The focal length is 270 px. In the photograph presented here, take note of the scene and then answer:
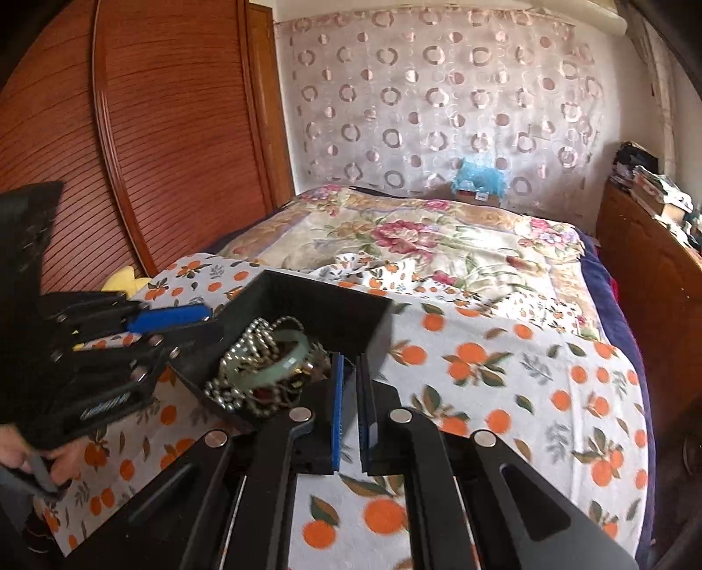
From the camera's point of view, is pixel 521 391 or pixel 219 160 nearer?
pixel 521 391

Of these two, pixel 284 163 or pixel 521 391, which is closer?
pixel 521 391

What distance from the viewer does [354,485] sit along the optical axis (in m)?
0.146

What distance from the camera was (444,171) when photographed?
1.694m

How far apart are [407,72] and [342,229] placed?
130.7cm

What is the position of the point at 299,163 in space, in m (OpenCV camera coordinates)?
(-0.425, -1.123, 2.077)

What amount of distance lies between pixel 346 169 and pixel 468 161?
0.938 m

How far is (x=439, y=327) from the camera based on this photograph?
0.246 metres

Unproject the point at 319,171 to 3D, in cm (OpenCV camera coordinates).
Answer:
(-25.0, -102.8, 206.1)

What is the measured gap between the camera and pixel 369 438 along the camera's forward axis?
0.066 metres

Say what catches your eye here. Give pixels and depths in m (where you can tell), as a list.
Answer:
- pearls [246, 346]: 0.219 m
- bangle [272, 366]
- box [351, 314]: 0.214 m

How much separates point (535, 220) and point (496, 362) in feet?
3.800

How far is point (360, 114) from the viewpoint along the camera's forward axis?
1637mm

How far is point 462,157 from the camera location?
1.577 m

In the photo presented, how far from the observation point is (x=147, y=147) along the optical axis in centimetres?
60.4

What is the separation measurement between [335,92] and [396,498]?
2.179 m

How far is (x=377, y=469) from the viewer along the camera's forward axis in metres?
0.061
